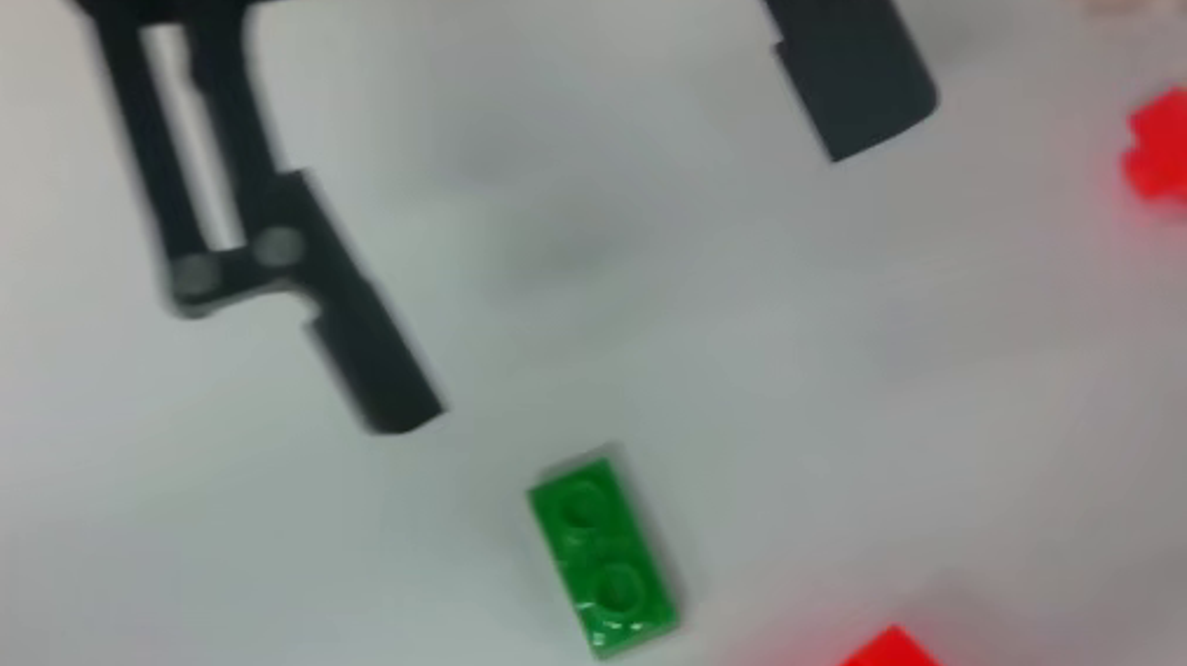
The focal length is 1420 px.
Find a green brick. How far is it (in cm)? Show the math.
Position in the image: (606, 556)
Edges: (566, 467), (642, 644)
Size in pixels = sqrt((642 - 566)**2 + (644 - 467)**2) = 193 px
Physical size ~ 3.3 cm
Depth = focal length * physical size / size in pixels = 1420 * 3.3 / 193 = 24.3 cm
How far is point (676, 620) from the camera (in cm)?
24.2
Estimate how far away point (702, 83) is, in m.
0.272
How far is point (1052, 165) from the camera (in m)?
0.255
